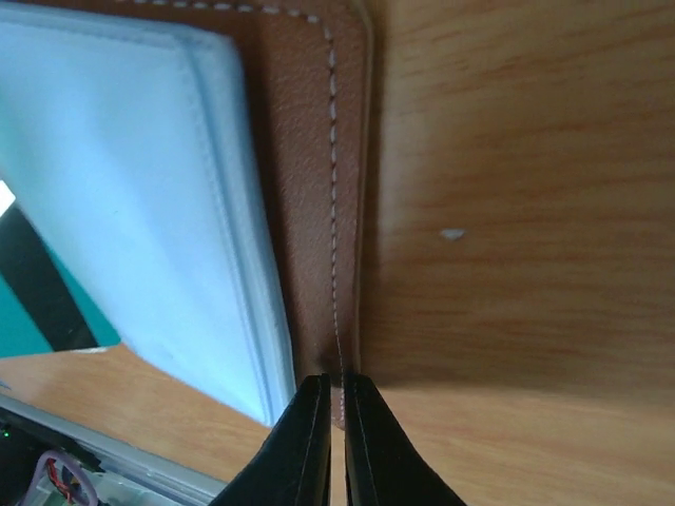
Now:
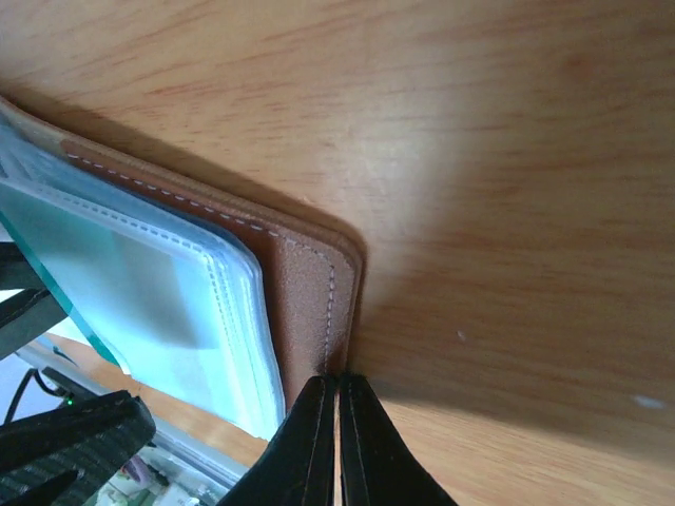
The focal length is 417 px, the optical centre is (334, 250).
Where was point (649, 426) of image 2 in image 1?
[464, 263]
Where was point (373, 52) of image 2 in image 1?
out of view
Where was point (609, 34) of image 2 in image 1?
out of view
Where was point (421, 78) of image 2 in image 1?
out of view
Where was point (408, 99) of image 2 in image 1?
out of view
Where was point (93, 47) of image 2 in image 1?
out of view
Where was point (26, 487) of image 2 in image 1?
out of view
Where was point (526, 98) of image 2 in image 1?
out of view
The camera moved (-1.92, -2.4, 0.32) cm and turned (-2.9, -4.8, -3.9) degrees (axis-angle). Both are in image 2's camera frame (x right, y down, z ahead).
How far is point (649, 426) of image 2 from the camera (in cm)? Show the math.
In image 1: (464, 263)
Lens distortion: small
With the camera's turn undone = (464, 263) rotated by (2.9, 4.8, 3.9) degrees = (503, 252)
Parallax in y = 252 − 426 = -174 px
Pixels from centre = 252 − 250 = 2 px
Depth = (focal length × move down − pixels from centre × move ahead) / parallax = (417 × (-2.4) − 2 × 0.32) / (-174) = (-1000.8 − 0.64) / (-174) = -1001.44 / (-174) = 5.8 cm
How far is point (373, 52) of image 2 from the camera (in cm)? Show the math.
In image 1: out of view, so can't triangulate
Depth by eye ≈ 4.0 cm
